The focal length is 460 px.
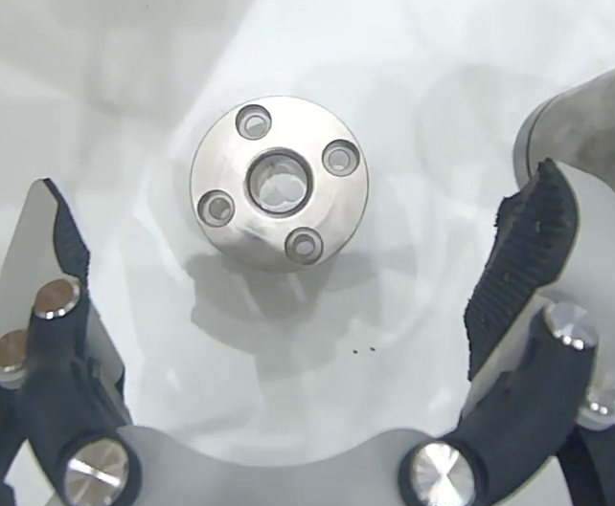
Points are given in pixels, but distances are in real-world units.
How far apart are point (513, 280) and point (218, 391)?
11.5 centimetres

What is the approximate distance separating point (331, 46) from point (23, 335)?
0.131 metres

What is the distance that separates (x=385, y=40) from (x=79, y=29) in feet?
0.382

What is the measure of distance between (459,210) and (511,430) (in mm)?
105

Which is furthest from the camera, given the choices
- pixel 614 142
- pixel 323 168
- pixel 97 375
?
pixel 323 168

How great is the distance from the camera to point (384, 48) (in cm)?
15.8

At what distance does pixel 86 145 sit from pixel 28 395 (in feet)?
0.373

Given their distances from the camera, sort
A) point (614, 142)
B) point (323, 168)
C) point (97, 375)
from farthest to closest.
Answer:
point (323, 168) > point (614, 142) > point (97, 375)

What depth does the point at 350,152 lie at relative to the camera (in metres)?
0.141

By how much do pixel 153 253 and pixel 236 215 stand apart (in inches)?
1.65

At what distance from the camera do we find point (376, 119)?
16.0 cm

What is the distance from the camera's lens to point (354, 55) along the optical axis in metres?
0.158

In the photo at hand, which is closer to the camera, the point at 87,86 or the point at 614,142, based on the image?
the point at 614,142

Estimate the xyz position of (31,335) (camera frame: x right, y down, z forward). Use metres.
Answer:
(-0.048, 0.015, 0.081)

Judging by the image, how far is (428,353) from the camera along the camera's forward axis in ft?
0.548

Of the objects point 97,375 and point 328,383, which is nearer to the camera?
point 97,375

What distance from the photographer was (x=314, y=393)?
0.168 meters

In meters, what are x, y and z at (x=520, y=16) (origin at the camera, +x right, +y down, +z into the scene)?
(0.079, -0.086, 0.157)

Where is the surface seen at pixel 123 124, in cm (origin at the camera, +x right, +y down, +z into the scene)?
(-6.9, -4.6, 16.1)

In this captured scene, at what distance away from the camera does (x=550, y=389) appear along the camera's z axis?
7.0 centimetres

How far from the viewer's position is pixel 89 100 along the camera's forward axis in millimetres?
161

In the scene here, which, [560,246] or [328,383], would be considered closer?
[560,246]

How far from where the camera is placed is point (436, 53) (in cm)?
15.8
